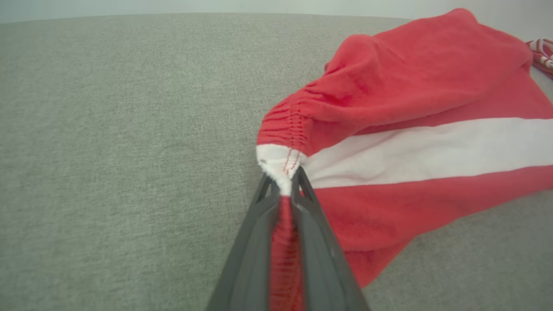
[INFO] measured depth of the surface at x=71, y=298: 9.2 cm
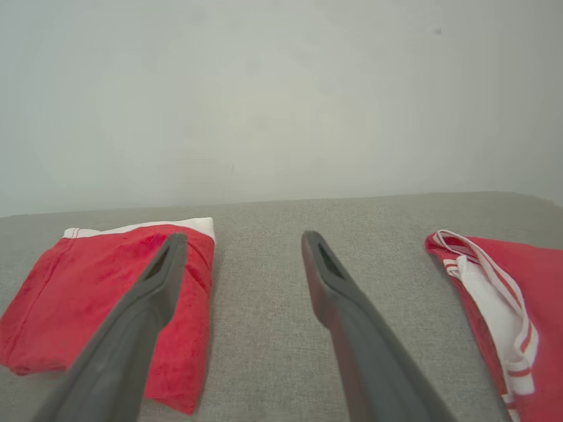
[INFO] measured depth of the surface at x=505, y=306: 20.9 cm
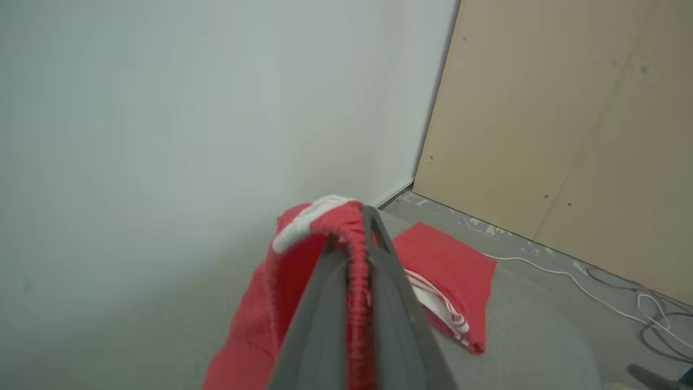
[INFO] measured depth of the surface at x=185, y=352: 26.9 cm
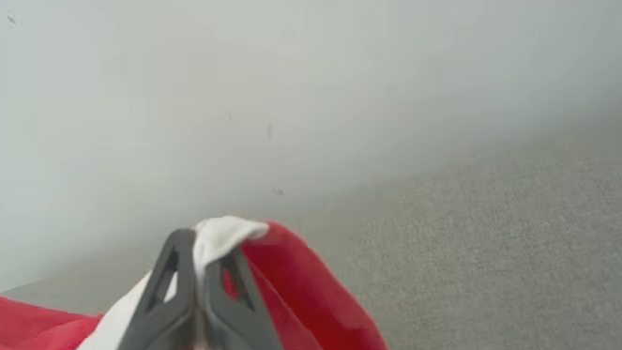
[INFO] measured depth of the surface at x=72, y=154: 55.6 cm
